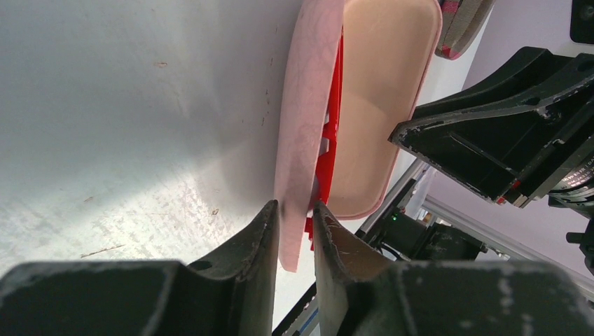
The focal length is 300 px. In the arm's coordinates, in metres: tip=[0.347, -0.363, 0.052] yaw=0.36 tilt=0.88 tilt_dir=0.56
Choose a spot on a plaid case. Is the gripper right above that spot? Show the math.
Plaid case: at (464, 13)
Spot straight below the gripper: (241, 170)
Error right in the image ≈ 0.242 m
Error up in the image ≈ 0.039 m
Image right, in the arm's axes = (cos(yaw), sin(yaw)) = (cos(0.36), sin(0.36)) = (0.936, 0.352)
Image up, in the arm's axes = (-sin(yaw), cos(yaw)) = (-0.352, 0.936)
Move = error right × image right + error up × image up = 0.242 × (0.936, 0.352) + 0.039 × (-0.352, 0.936) = (0.213, 0.122) m
New position = tip + move = (0.347, -0.363) + (0.213, 0.122) = (0.560, -0.241) m
Length of the move = √(0.213² + 0.122²) = 0.245 m
Lined up (within 0.02 m)? 0.245 ≥ 0.02, so no
